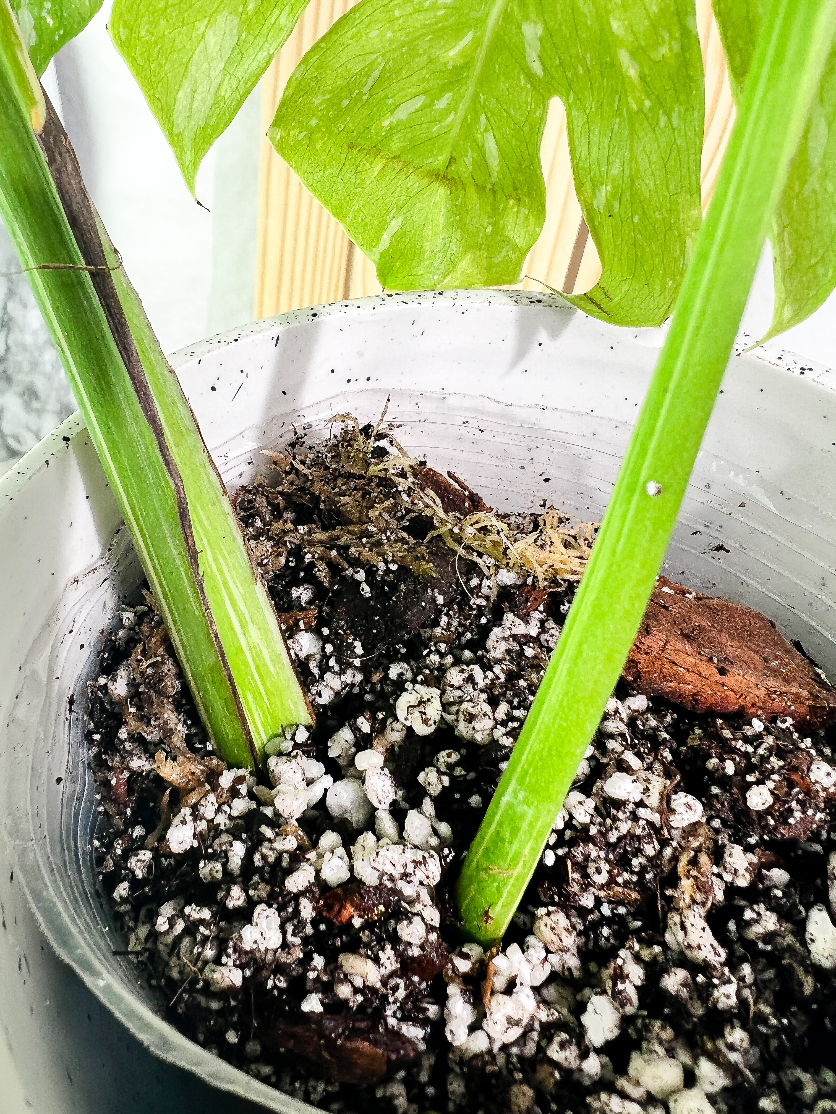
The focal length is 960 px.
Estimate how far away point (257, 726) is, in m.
0.148
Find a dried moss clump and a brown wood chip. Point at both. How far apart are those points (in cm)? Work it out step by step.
Dried moss clump: pixel (398, 511), depth ≈ 18.3 cm
Brown wood chip: pixel (344, 1047), depth ≈ 12.7 cm
Gap across the image ≈ 7.4 cm
Depth gap = 18.3 - 12.7 = 5.6 cm
Distance = √(gap across the image² + depth gap²) = √(7.4² + 5.6²) = 9.3 cm
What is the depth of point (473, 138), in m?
0.159
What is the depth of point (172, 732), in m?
0.154
